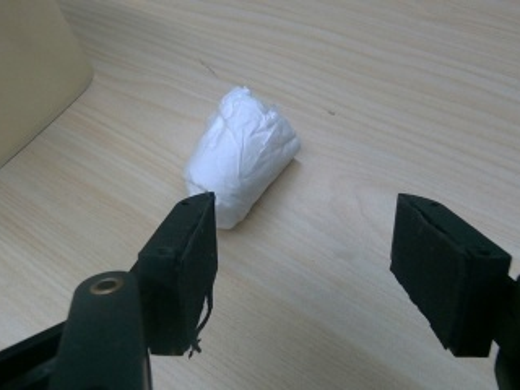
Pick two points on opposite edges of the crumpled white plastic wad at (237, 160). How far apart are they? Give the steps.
True span ≈ 3.8 cm
Edge pixels: (205, 134), (267, 185)
Span in pixels = √((267 - 205)² + (185 - 134)²) = 80 px
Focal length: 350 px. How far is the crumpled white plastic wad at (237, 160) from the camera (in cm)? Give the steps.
Distance = focal length × true span / span in pixels = 350 × 3.8 / 80 = 16.6 cm
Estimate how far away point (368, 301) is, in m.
0.155
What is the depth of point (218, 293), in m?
0.161
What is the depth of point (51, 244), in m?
0.180
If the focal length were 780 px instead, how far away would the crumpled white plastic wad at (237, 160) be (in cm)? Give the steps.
Distance = focal length × true span / span in pixels = 780 × 3.8 / 80 = 37.0 cm
